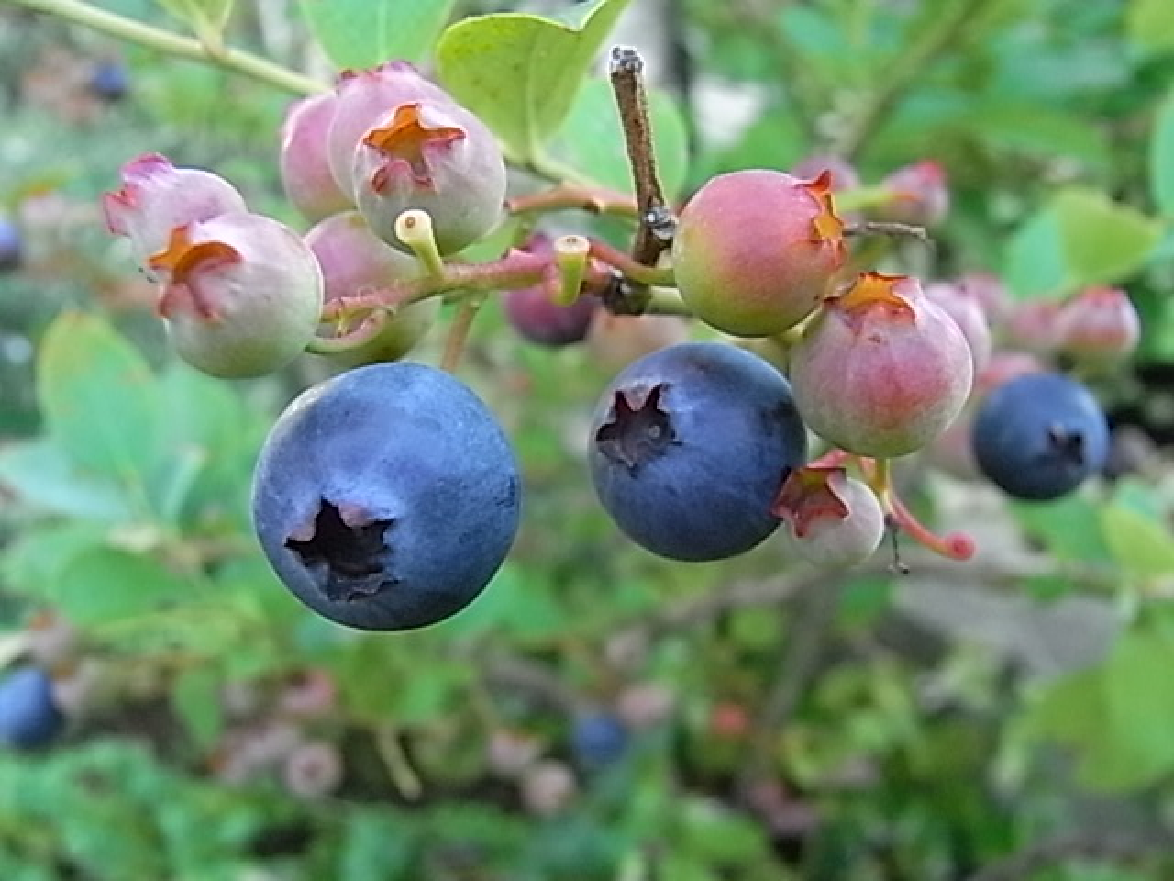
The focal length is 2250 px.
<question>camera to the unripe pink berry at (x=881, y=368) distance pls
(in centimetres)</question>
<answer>13.0 cm from the camera.</answer>
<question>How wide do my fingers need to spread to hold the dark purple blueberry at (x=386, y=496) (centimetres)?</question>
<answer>Something like 1.5 cm.</answer>
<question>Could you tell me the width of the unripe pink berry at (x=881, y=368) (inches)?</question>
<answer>I'd say 0.4 in.</answer>
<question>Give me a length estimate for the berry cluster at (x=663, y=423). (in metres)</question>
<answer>About 0.055 m.</answer>
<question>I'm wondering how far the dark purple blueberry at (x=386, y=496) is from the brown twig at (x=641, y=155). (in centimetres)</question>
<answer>That's roughly 2.4 cm.</answer>
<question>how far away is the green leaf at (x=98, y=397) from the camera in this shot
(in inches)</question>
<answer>I'd estimate 9.3 in.</answer>
